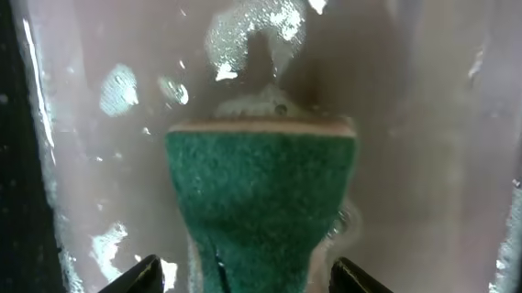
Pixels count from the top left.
Are my fingertips within 7 cm of the green sponge? Return JSON. -> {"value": true}
